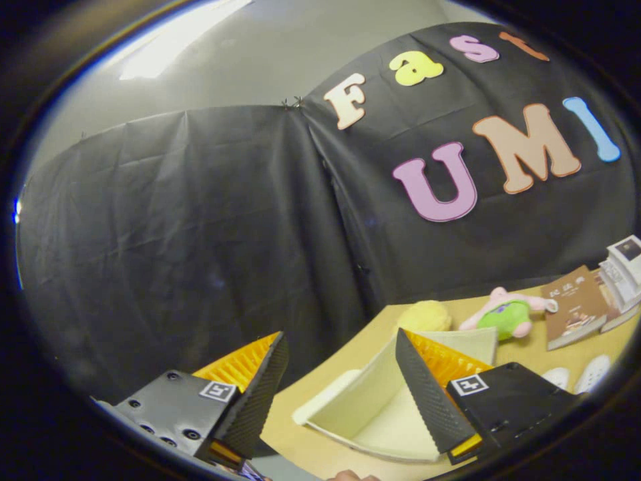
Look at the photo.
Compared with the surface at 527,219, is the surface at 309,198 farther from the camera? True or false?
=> true
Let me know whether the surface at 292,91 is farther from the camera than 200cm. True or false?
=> false
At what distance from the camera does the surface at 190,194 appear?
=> 79cm
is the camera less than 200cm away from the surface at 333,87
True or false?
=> true
